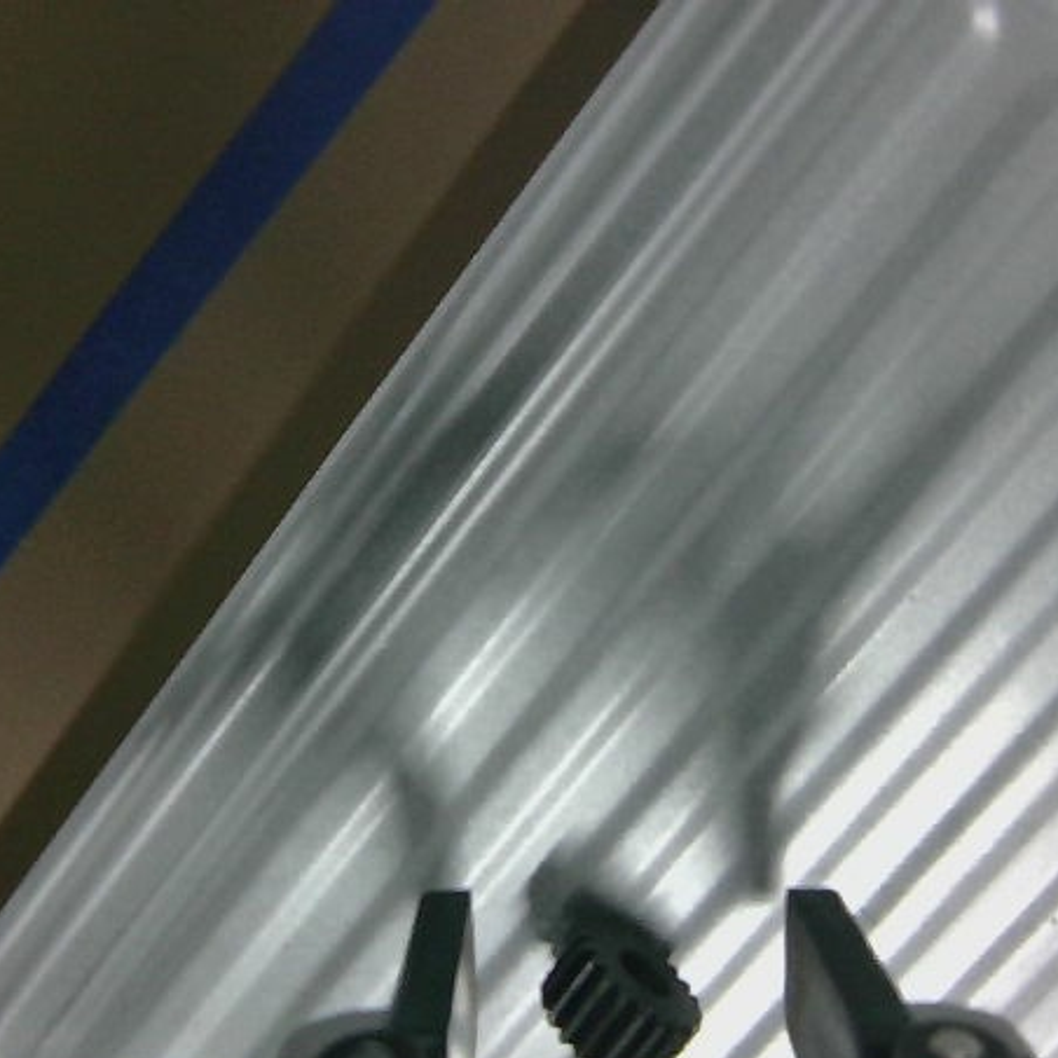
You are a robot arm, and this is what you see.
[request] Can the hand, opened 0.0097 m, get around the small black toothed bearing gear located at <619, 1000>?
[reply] No.
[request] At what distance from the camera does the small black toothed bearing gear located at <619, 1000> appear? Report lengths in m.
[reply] 0.149
